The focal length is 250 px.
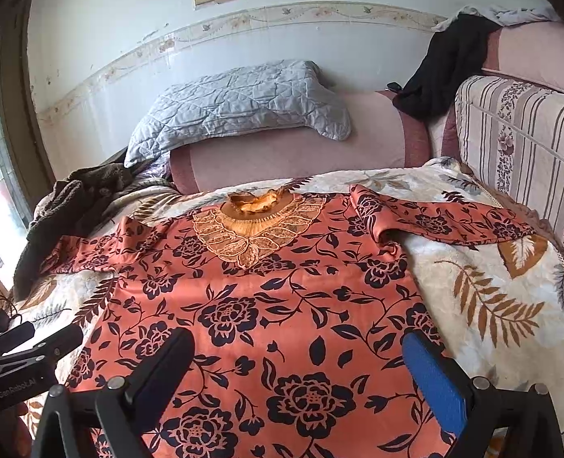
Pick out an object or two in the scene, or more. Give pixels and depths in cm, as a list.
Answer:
- blouse (276, 294): 31.0 cm
- black garment (443, 78): 52.7 cm

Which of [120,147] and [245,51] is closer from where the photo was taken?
[245,51]

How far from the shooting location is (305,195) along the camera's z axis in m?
0.53

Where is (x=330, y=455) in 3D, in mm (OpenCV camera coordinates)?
(38, 191, 145)

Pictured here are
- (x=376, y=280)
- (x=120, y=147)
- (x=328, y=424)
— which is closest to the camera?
(x=328, y=424)

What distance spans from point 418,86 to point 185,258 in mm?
810

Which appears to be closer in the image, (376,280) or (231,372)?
(231,372)

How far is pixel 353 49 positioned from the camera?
73.5cm

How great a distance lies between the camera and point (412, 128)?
643 mm

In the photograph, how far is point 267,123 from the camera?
2.001 ft

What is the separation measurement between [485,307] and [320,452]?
0.867 feet

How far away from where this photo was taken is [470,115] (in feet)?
1.61

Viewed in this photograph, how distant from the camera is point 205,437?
168 mm

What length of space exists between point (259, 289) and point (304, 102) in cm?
48.6

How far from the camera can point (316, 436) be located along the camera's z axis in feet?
0.53

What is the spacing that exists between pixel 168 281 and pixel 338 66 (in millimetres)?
897

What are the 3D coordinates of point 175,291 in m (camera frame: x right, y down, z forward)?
(-0.156, 0.088, 0.334)

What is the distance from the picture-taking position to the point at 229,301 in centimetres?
31.0
